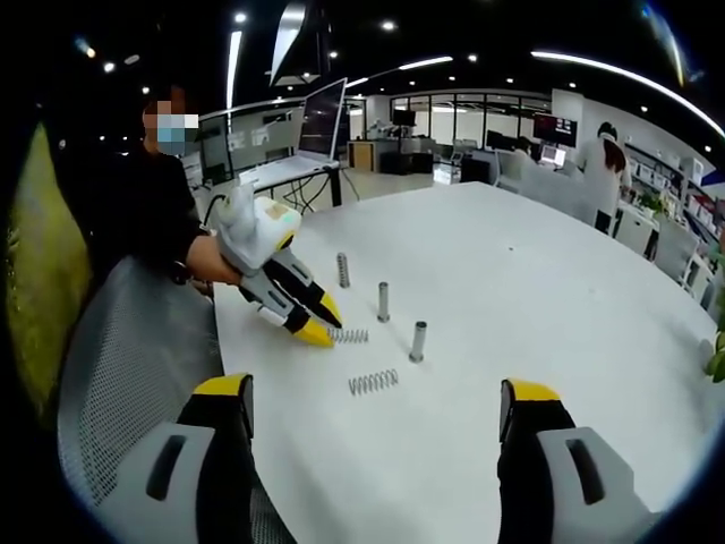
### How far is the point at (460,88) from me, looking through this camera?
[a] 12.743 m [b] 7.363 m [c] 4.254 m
[c] 4.254 m

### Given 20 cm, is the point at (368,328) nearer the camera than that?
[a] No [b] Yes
[a] No

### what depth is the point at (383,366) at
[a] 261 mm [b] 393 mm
[a] 261 mm

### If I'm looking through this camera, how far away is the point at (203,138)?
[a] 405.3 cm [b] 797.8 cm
[a] 405.3 cm

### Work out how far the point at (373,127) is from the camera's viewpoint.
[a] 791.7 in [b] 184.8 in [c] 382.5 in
[b] 184.8 in

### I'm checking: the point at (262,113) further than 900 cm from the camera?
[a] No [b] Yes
[a] No

